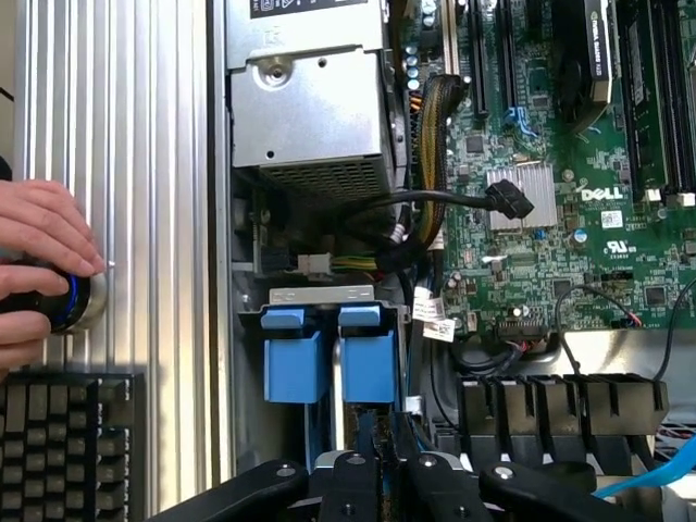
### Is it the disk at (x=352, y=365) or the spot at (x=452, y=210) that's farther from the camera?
The spot at (x=452, y=210).

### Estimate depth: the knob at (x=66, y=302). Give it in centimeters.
Approximately 33.6 centimeters.

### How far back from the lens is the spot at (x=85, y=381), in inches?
Approximately 13.1 inches.

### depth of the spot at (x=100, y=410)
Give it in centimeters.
Approximately 33.0 centimeters.

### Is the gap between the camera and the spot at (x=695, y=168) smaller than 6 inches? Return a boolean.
False

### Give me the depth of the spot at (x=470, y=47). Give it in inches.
Approximately 12.3 inches.

